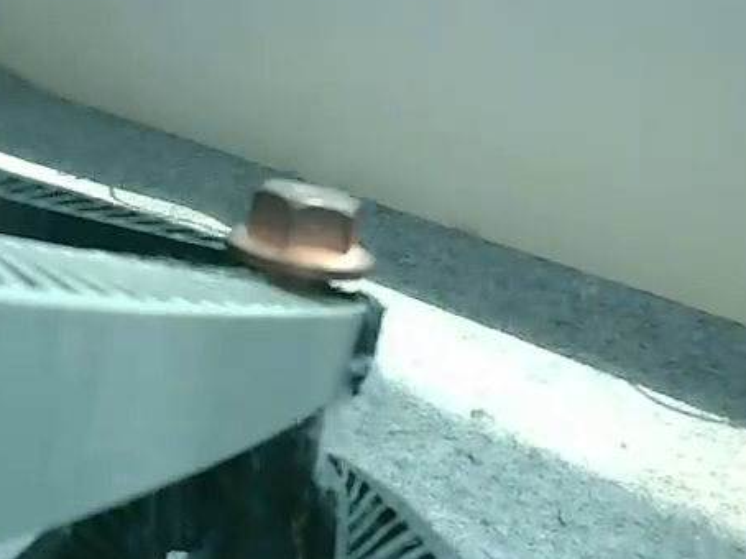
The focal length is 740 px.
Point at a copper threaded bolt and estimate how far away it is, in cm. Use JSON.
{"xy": [298, 232], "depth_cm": 9.8}
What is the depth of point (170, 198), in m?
0.507
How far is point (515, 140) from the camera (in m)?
0.458
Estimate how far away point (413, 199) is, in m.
0.513
